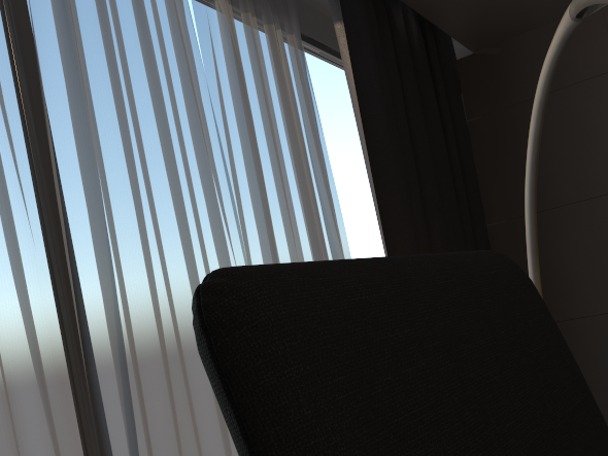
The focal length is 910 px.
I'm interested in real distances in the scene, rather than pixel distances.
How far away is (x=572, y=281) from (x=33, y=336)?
388 centimetres

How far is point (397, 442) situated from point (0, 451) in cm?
213

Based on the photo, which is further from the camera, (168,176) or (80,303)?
(168,176)

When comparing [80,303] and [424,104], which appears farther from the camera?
[424,104]

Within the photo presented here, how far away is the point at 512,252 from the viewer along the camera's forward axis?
574 centimetres

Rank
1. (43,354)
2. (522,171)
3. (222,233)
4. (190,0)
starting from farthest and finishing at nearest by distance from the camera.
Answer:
(522,171) → (190,0) → (222,233) → (43,354)

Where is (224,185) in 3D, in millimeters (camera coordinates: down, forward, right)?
(-165, 3612, -313)

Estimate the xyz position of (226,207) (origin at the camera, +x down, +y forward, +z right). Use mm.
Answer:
(-80, 3599, -304)

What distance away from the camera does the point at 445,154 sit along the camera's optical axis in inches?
203

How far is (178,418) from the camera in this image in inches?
118

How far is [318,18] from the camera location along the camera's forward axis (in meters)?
5.11

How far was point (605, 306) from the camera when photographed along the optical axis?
5.36 metres

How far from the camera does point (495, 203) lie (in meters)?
5.81

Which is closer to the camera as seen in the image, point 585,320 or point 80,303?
point 80,303

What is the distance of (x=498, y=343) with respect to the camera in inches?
19.7

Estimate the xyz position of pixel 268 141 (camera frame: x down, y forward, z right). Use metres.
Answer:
(-0.38, 4.02, -0.15)

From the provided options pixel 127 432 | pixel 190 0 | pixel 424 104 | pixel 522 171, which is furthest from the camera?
pixel 522 171

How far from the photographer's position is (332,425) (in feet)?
1.10

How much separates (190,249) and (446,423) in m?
2.84

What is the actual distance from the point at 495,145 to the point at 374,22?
1.60 m

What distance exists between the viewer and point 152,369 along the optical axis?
114 inches

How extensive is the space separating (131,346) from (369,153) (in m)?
1.80

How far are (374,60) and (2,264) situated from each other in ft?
7.94
